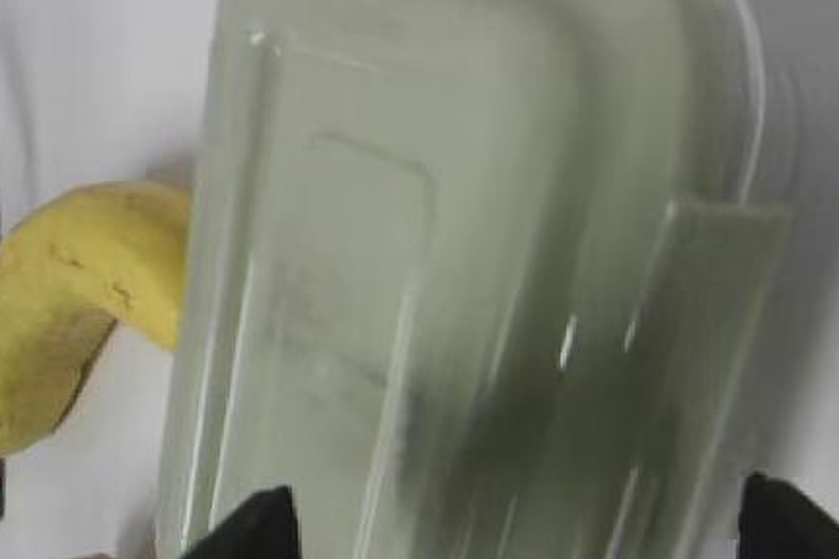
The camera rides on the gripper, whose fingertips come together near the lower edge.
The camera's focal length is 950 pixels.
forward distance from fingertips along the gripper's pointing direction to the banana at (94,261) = 13.6 cm
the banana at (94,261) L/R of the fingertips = left
